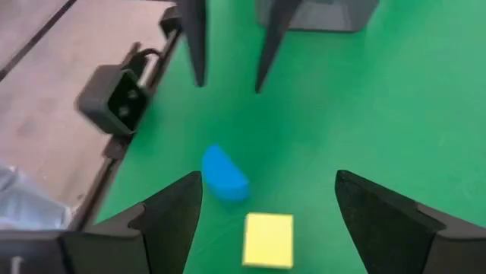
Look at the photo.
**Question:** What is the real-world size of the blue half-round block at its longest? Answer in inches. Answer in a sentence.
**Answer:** Lengthwise, the blue half-round block comes in at around 1.8 inches.

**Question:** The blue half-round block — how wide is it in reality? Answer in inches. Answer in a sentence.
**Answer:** From the image, the width of the blue half-round block is estimated at 0.9 inches.

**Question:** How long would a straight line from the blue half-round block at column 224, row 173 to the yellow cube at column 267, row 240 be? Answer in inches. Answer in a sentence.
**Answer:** Measured point to point, the blue half-round block and the yellow cube are 2.1 inches apart.

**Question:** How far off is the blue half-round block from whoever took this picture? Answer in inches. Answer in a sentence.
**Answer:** From the lens, the blue half-round block is about 6.7 inches away.

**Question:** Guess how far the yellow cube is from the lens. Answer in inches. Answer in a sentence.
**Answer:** The yellow cube has a depth from the camera of 6.3 inches.

